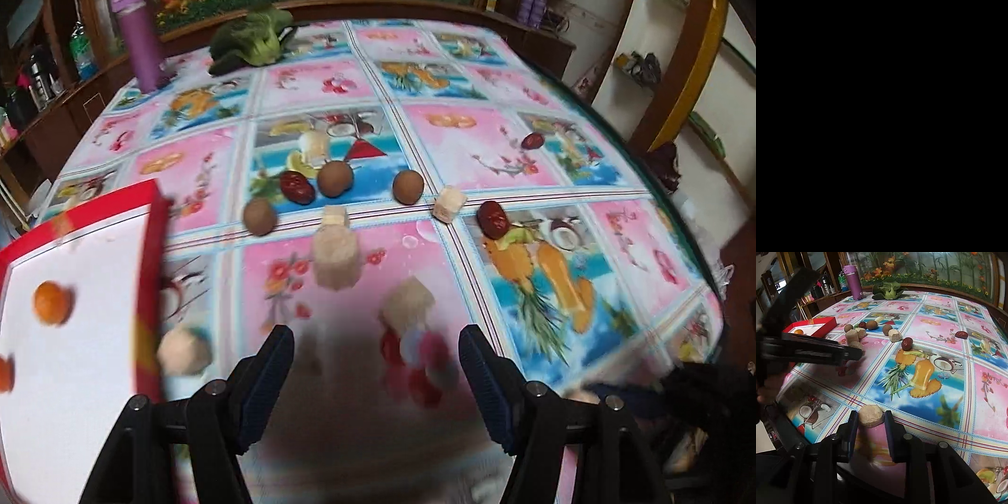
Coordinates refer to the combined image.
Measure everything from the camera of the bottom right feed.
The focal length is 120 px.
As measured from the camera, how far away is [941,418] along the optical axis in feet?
0.38

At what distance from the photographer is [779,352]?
67mm

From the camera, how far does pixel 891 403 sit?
0.441 feet

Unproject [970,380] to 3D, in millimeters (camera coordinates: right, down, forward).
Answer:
(130, 2, 140)

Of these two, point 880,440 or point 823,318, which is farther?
point 823,318

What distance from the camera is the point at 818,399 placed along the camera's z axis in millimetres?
148

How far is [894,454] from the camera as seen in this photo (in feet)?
0.21

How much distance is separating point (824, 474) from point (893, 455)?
4.3 cm

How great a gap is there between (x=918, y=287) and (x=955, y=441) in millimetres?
1339

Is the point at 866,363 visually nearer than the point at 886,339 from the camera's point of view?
Yes

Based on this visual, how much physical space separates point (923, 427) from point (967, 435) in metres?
0.06

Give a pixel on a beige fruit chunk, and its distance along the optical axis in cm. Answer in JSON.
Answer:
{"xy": [870, 413], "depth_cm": 11.4}

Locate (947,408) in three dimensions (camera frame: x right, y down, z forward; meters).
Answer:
(0.077, 0.034, 0.120)

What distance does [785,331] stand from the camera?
0.34 meters

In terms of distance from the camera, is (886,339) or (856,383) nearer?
(856,383)

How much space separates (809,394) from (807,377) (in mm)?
42

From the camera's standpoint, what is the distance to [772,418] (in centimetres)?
12.5

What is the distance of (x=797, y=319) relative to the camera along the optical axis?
2926 mm
